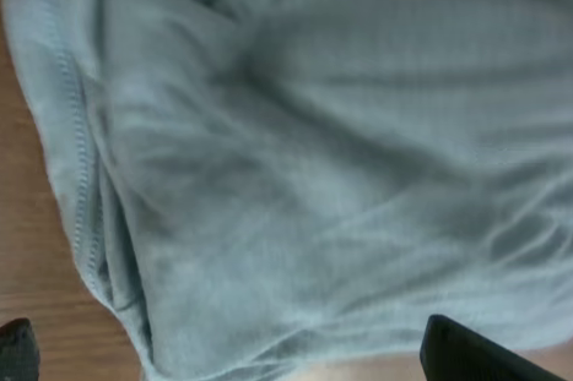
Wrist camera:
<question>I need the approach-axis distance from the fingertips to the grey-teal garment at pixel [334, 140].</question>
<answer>The grey-teal garment at pixel [334, 140] is 0.04 meters ahead.</answer>
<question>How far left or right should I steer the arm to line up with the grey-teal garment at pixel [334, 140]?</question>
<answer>That's 0.03 meters to the right.</answer>
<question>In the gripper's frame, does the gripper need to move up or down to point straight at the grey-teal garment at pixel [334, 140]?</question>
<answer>To aim directly at the grey-teal garment at pixel [334, 140], the end effector must shift, in its own frame, up.</answer>
